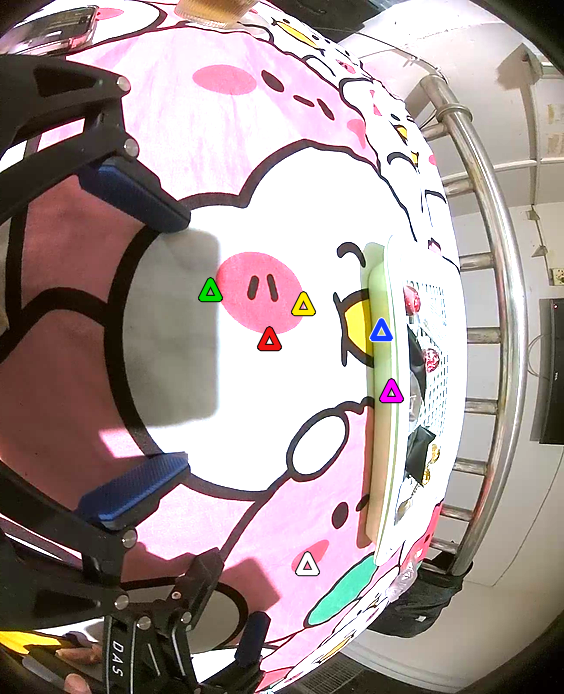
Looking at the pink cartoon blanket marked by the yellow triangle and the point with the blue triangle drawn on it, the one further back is the point with the blue triangle drawn on it.
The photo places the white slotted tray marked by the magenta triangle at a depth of 17.8 cm.
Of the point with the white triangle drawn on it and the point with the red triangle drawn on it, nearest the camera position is the point with the red triangle drawn on it.
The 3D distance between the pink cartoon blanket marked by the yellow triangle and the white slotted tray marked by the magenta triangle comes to 9.3 cm.
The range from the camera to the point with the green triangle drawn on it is 12.3 cm.
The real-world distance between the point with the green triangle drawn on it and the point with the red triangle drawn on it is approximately 4.1 cm.
